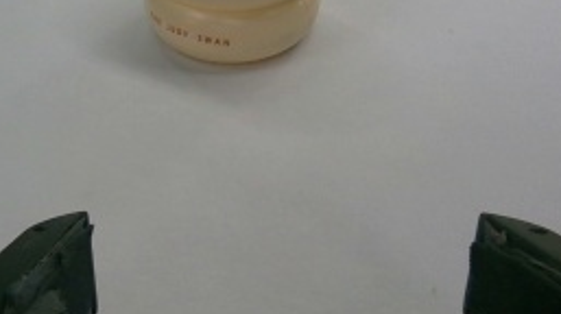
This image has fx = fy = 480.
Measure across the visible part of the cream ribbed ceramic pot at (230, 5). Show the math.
True span ≈ 9.3 cm
Edges: (149, 9), (317, 9)
Span in pixels = 317 − 149 = 168 px
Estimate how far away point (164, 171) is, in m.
0.223
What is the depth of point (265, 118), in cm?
24.4
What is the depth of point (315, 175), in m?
0.221
